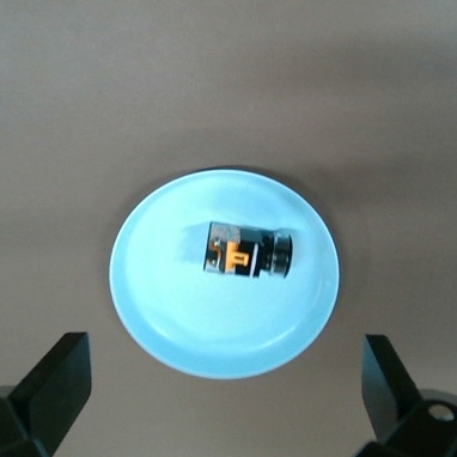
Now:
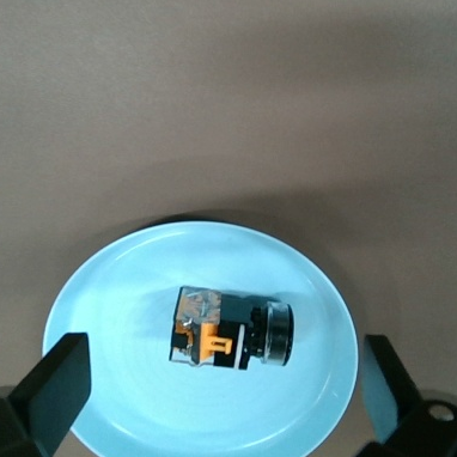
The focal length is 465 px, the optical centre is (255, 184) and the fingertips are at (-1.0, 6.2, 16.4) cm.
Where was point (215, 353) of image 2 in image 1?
[236, 265]
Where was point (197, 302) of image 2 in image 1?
[223, 231]
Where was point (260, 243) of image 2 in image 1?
[270, 189]
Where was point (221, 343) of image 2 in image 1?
[241, 257]
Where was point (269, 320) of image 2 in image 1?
[275, 244]
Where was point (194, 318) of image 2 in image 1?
[222, 238]
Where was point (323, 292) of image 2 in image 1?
[316, 230]
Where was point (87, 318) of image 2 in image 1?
[141, 245]
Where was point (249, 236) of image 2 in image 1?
[262, 183]
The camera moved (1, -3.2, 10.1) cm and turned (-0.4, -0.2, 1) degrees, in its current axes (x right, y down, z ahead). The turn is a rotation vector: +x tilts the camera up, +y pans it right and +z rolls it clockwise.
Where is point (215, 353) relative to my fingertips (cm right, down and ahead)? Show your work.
In image 1: (236, 265)
Lens distortion: small
Without the rotation = (236, 265) rotated by (0.4, 0.2, -1) degrees = (239, 262)
Shift in y = 262 - 353 = -91 px
Pixels from centre = 262 - 184 = 78 px
Depth = (focal length * move down - pixels from centre * move ahead) / shift = (465 * (-3.2) - 78 * 10.1) / (-91) = (-1488 - 787.8) / (-91) = -2275.8 / (-91) = 25.0 cm
Right of the camera = (x - centre x) * depth / focal length = (215 - 255) * 25.0 / 465 = -2.2 cm
Down from the camera = (y - centre y) * depth / focal length = (353 - 184) * 25.0 / 465 = 9.1 cm
Offset = (right, down, depth) - fingertips = (-2.2, 9.1, 25.0) - (-1.0, 6.2, 16.4) = (-1.2, 2.9, 8.6) cm
Between the fingers? no
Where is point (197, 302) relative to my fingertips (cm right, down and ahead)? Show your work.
In image 1: (223, 231)
Lens distortion: small
Without the rotation = (223, 231) rotated by (0.4, 0.2, -1) degrees = (225, 228)
Shift in y = 228 - 302 = -74 px
Pixels from centre = 228 - 184 = 44 px
Depth = (focal length * move down - pixels from centre * move ahead) / shift = (465 * (-3.2) - 44 * 10.1) / (-74) = (-1488 - 444.4) / (-74) = -1932.4 / (-74) = 26.1 cm
Right of the camera = (x - centre x) * depth / focal length = (197 - 255) * 26.1 / 465 = -3.3 cm
Down from the camera = (y - centre y) * depth / focal length = (302 - 184) * 26.1 / 465 = 6.6 cm
Offset = (right, down, depth) - fingertips = (-3.3, 6.6, 26.1) - (-1.0, 6.2, 16.4) = (-2.3, 0.4, 9.7) cm
Between the fingers? no
